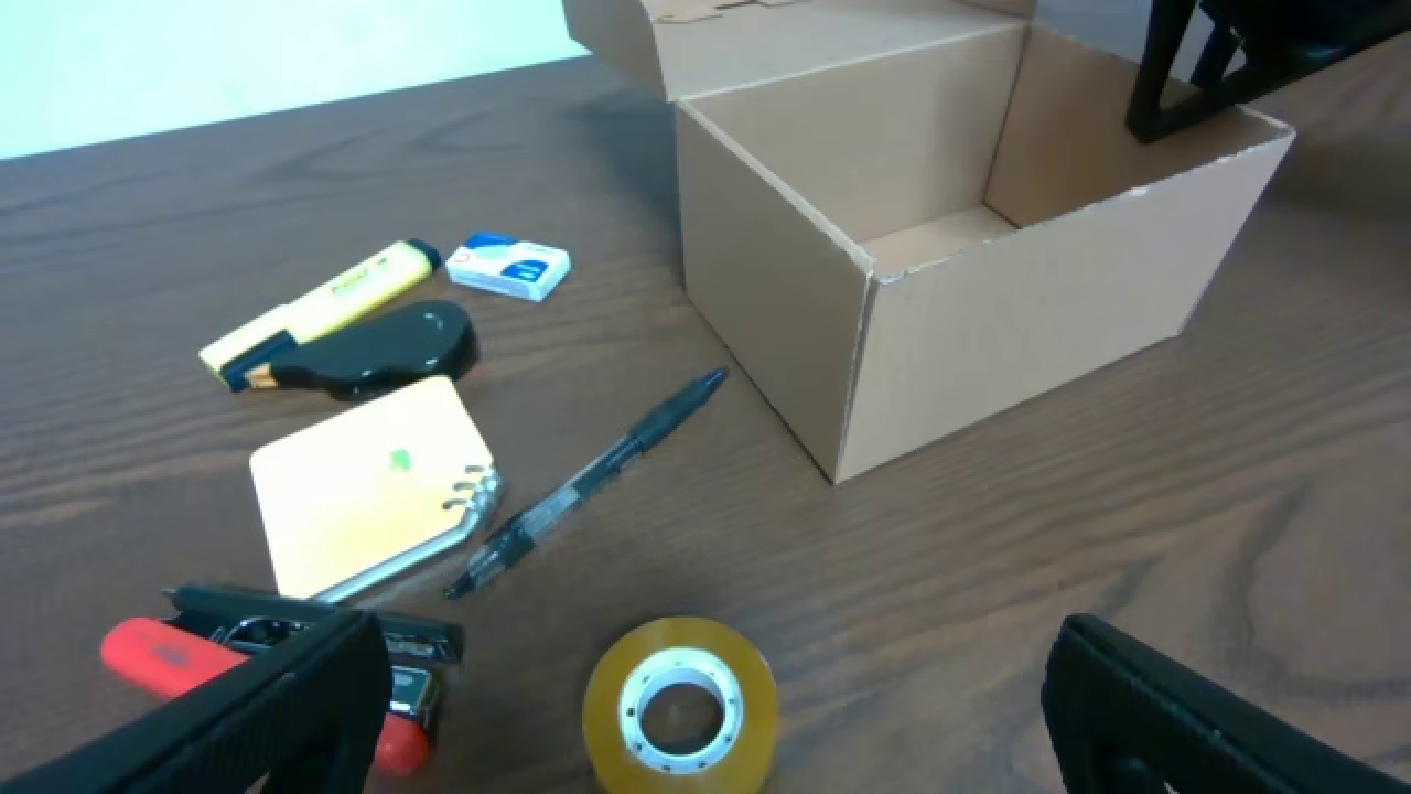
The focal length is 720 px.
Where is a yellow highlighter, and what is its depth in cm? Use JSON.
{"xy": [404, 263], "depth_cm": 36.0}
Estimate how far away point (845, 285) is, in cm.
21.5
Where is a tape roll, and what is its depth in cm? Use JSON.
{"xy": [684, 651], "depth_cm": 21.4}
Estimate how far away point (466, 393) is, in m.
0.314
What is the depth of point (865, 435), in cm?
26.1
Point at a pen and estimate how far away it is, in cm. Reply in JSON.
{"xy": [512, 541], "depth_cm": 25.3}
